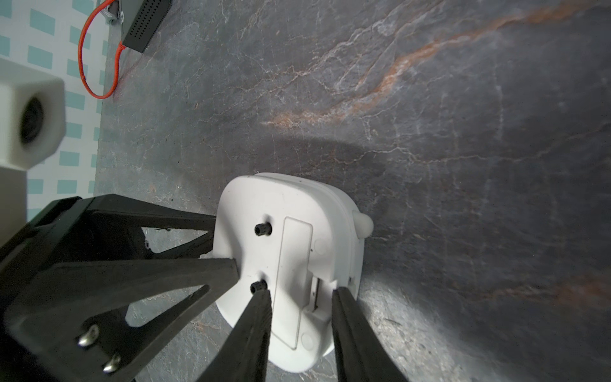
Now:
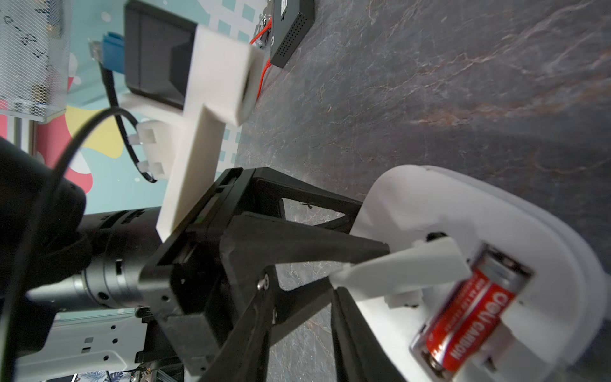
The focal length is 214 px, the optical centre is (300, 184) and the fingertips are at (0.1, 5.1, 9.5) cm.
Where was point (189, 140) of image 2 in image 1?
out of view
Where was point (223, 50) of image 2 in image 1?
out of view
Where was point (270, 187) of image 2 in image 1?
[112, 219]
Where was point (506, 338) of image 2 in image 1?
[316, 282]
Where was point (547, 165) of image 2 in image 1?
[340, 158]
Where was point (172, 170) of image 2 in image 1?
out of view
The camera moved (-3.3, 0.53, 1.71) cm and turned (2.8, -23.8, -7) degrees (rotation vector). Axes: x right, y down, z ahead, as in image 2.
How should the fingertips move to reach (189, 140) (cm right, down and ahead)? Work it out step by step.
In image 1: out of view, so can't triangulate
Depth by eye ≈ 9.3 cm
Right of the camera = (x - centre x) * depth / focal length = (189 - 300) * 9.3 / 214 = -4.8 cm
Down from the camera = (y - centre y) * depth / focal length = (140 - 184) * 9.3 / 214 = -1.9 cm
Offset = (right, down, depth) - fingertips = (-4.8, -1.9, 9.3) - (0.1, 5.1, 9.5) = (-4.9, -7.0, -0.2) cm
Between the fingers? no
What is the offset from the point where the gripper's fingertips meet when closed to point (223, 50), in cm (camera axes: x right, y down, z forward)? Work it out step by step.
In image 1: out of view, so can't triangulate
Depth by eye ≈ 8.2 cm
Right of the camera ≈ -3.0 cm
Down from the camera ≈ -4.8 cm
Offset = (right, down, depth) - fingertips = (-3.0, -4.8, 8.2) - (0.1, 5.1, 9.5) = (-3.1, -9.9, -1.3) cm
Between the fingers? no
